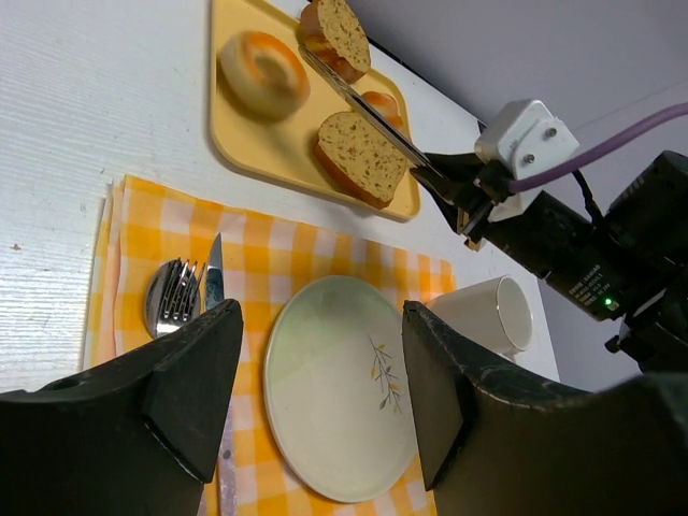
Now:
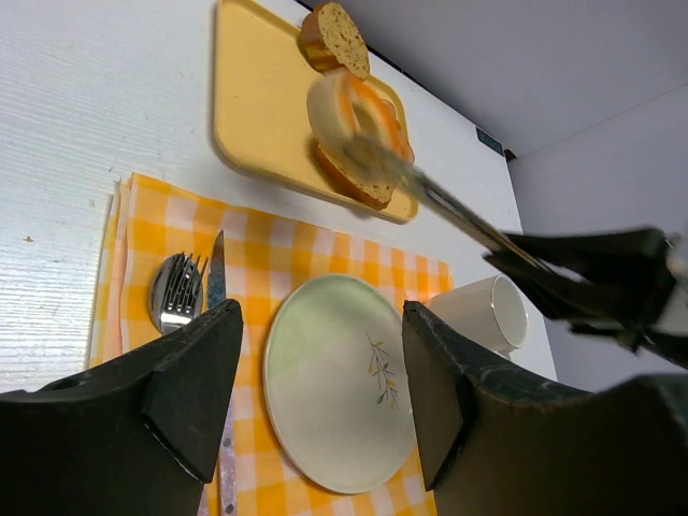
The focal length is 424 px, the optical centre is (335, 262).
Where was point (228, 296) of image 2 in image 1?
[227, 299]
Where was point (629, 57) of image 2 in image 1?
[636, 49]
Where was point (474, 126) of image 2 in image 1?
[476, 119]
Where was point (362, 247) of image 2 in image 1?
[364, 248]
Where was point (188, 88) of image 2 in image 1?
[183, 84]
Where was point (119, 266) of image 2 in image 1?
[113, 273]
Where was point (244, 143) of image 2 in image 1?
[242, 141]
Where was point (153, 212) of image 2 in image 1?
[147, 216]
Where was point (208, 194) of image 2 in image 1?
[204, 195]
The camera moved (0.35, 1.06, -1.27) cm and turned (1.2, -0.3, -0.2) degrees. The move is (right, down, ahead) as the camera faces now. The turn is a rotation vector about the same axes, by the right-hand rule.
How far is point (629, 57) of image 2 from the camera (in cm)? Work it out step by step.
In image 1: (636, 49)
Lens distortion: small
With the camera's turn undone = (636, 49) rotated by (-1.2, 0.3, 0.2) degrees = (637, 60)
Disparity in x = 637 - 629 = 8 px, too small to triangulate
Estimated depth ≈ 69.4 cm
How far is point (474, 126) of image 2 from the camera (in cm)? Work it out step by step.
In image 1: (476, 119)
Lens distortion: small
With the camera's turn undone = (476, 119) rotated by (-1.2, 0.3, 0.2) degrees = (478, 129)
Disparity in x = 478 - 474 = 4 px, too small to triangulate
Estimated depth ≈ 84.7 cm
